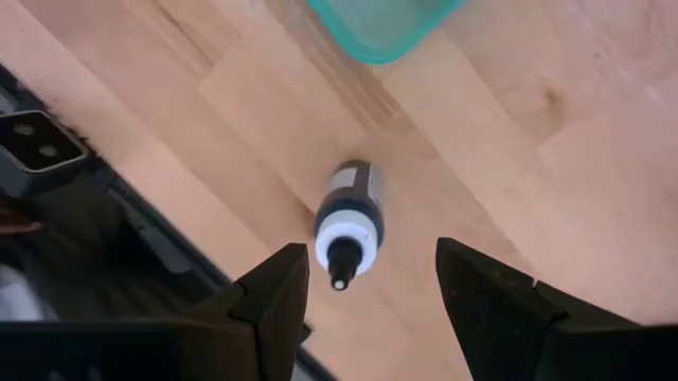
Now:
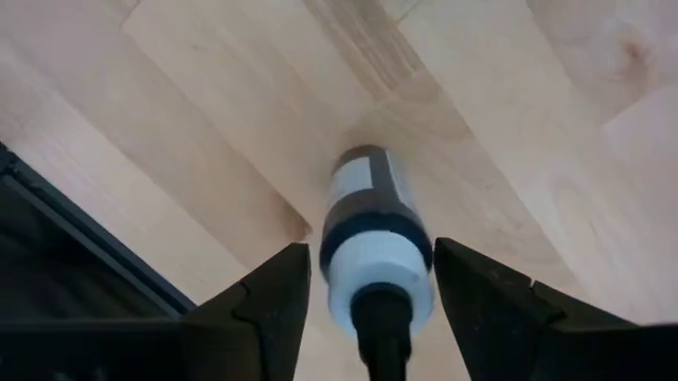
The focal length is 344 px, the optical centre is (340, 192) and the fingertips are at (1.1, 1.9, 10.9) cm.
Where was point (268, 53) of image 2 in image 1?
[292, 101]
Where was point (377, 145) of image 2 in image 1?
[366, 161]
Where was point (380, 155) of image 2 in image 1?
[365, 167]
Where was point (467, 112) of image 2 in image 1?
[435, 140]
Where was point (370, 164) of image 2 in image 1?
[356, 172]
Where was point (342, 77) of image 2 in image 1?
[343, 116]
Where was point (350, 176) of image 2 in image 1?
[341, 179]
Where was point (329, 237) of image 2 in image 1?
[320, 217]
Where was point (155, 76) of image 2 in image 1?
[216, 119]
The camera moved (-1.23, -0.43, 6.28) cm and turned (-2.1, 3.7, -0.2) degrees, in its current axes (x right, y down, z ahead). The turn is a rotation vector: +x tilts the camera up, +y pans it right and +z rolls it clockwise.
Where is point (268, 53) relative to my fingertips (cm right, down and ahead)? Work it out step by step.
Same point in image 1: (292, 101)
Lens distortion: small
With the camera's turn undone = (292, 101) rotated by (2.1, -3.7, 0.2) degrees = (269, 86)
Parallax in y = 86 - 53 = 33 px
Pixels from centre = 86 - 192 = -106 px
Depth = (focal length * move down - pixels from centre * move ahead) / parallax = (344 * (-0.43) - (-106) * 6.28) / 33 = (-147.92 - (-665.68)) / 33 = 517.76 / 33 = 15.7 cm
Right of the camera = (x - centre x) * depth / focal length = (268 - 340) * 15.7 / 344 = -3.3 cm
Down from the camera = (y - centre y) * depth / focal length = (53 - 192) * 15.7 / 344 = -6.3 cm
From the fingertips = (right, down, depth) - fingertips = (-3.3, -6.3, 15.7) - (1.1, 1.9, 10.9) = (-4.4, -8.2, 4.8) cm
Between the fingers? no
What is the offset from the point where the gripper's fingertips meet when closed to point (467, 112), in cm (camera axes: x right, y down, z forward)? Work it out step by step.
Same point in image 1: (435, 140)
Lens distortion: small
With the camera's turn undone = (435, 140) rotated by (2.1, -3.7, 0.2) degrees = (412, 128)
Parallax in x = 412 - 467 = -55 px
Pixels from centre = 412 - 340 = 72 px
Depth = (focal length * move right - pixels from centre * move ahead) / parallax = (344 * (-1.23) - 72 * 6.28) / (-55) = (-423.12 - 452.16) / (-55) = -875.28 / (-55) = 15.9 cm
Right of the camera = (x - centre x) * depth / focal length = (467 - 340) * 15.9 / 344 = 5.9 cm
Down from the camera = (y - centre y) * depth / focal length = (112 - 192) * 15.9 / 344 = -3.7 cm
From the fingertips = (right, down, depth) - fingertips = (5.9, -3.7, 15.9) - (1.1, 1.9, 10.9) = (4.8, -5.6, 5.0) cm
Between the fingers? no
